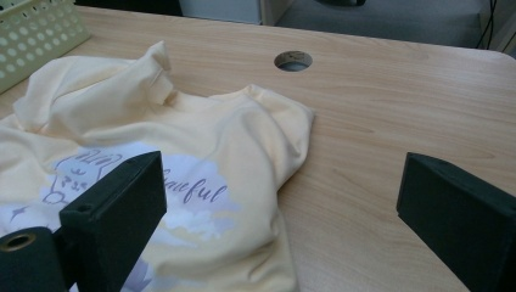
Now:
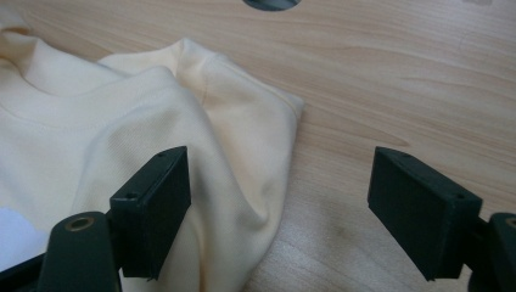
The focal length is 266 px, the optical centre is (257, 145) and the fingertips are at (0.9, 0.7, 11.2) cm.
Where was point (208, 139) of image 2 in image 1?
[271, 122]
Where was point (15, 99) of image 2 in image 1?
[171, 116]
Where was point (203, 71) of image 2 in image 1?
[262, 97]
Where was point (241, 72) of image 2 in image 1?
[282, 96]
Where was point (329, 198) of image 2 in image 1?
[329, 157]
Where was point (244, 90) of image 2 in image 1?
[284, 104]
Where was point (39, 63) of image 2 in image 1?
[180, 101]
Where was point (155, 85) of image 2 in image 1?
[242, 101]
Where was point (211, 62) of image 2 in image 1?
[266, 93]
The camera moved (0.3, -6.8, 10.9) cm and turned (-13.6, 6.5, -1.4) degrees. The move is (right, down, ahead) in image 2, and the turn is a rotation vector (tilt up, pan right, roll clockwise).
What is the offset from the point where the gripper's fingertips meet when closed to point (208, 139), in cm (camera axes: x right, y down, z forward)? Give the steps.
In image 1: (271, 122)
Lens distortion: small
Without the rotation = (271, 122) rotated by (13.6, -6.5, 1.4) degrees = (242, 56)
Disparity in y = 56 − 139 = -83 px
Pixels from centre = 56 − 145 = -89 px
Depth = (focal length × move down − pixels from centre × move ahead) ÷ disparity = (266 × (-6.8) − (-89) × 10.9) ÷ (-83) = (-1808.8 − (-970.1)) ÷ (-83) = -838.7 ÷ (-83) = 10.1 cm
Right of the camera = (x − centre x) × depth ÷ focal length = (208 − 257) × 10.1 ÷ 266 = -1.9 cm
Down from the camera = (y − centre y) × depth ÷ focal length = (139 − 145) × 10.1 ÷ 266 = -0.2 cm
From the fingertips = (right, down, depth) − fingertips = (-1.9, -0.2, 10.1) − (0.9, 0.7, 11.2) = (-2.8, -0.9, -1.1) cm
Is that point where the fingertips would close? maybe
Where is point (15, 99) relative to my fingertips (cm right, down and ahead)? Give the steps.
In image 1: (171, 116)
Lens distortion: small
Without the rotation = (171, 116) rotated by (13.6, -6.5, 1.4) degrees = (131, 43)
Disparity in x = 131 − 15 = 116 px
Pixels from centre = 131 − 257 = -126 px
Depth = (focal length × move right − pixels from centre × move ahead) ÷ disparity = (266 × 0.3 − (-126) × 10.9) ÷ 116 = (79.8 − (-1373.4)) ÷ 116 = 1453.2 ÷ 116 = 12.5 cm
Right of the camera = (x − centre x) × depth ÷ focal length = (15 − 257) × 12.5 ÷ 266 = -11.4 cm
Down from the camera = (y − centre y) × depth ÷ focal length = (99 − 145) × 12.5 ÷ 266 = -2.2 cm
From the fingertips = (right, down, depth) − fingertips = (-11.4, -2.2, 12.5) − (0.9, 0.7, 11.2) = (-12.3, -2.9, 1.3) cm
Is that point where the fingertips would close? no
